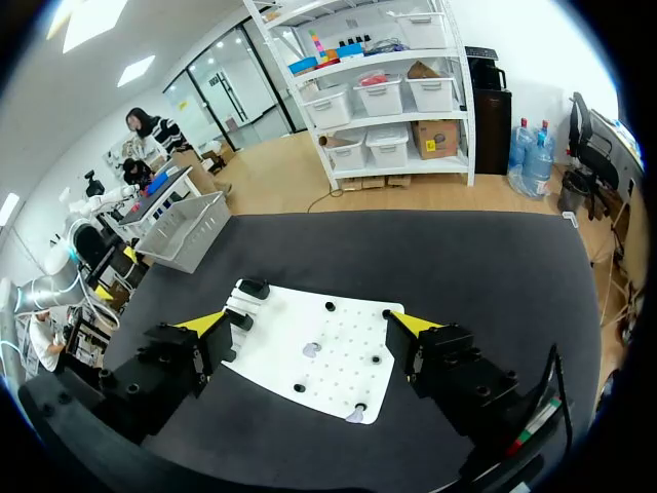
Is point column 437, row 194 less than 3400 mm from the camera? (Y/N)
Y

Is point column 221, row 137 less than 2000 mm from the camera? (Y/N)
N

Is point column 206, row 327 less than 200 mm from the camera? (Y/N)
Y

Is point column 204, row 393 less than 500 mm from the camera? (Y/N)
Y

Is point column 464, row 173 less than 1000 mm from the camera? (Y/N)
N

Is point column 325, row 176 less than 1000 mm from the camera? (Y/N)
N

